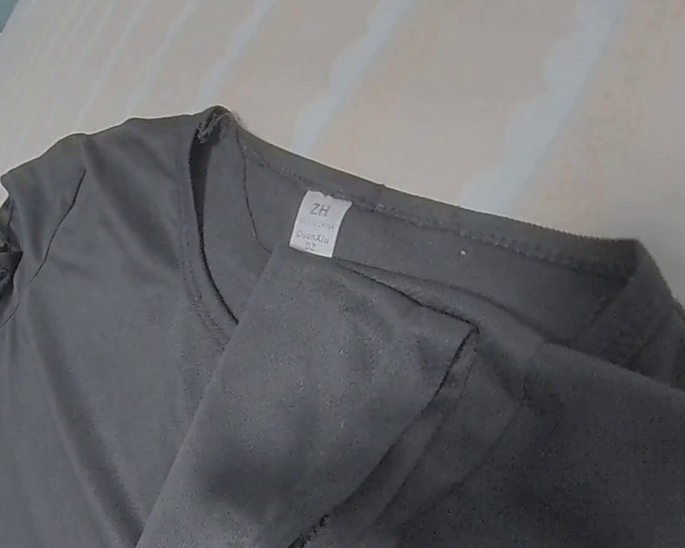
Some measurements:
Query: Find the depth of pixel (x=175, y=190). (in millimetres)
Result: around 187 millimetres
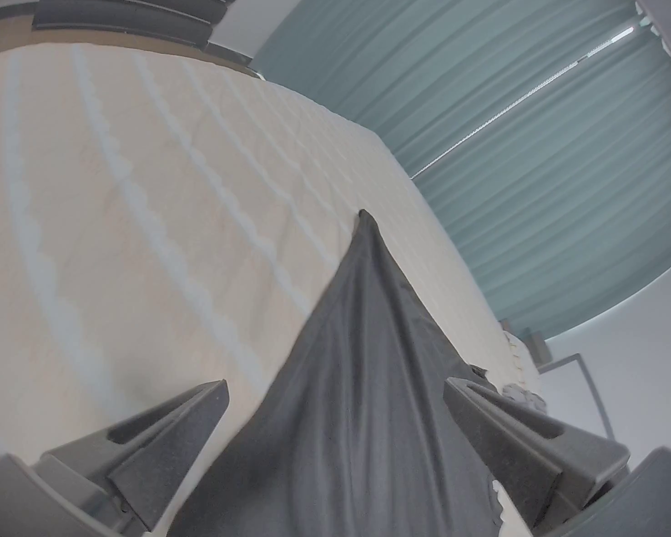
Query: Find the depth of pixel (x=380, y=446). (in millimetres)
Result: around 178 millimetres
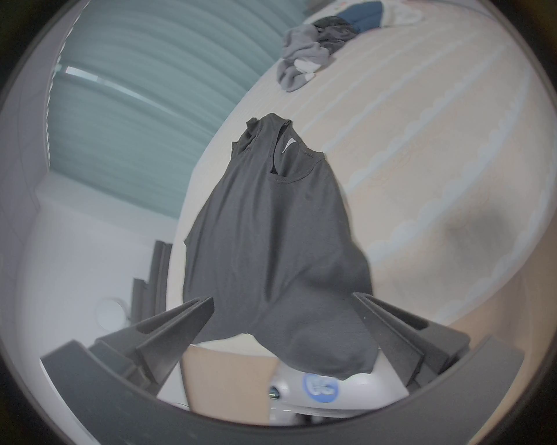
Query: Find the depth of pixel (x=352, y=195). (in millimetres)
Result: around 151 millimetres
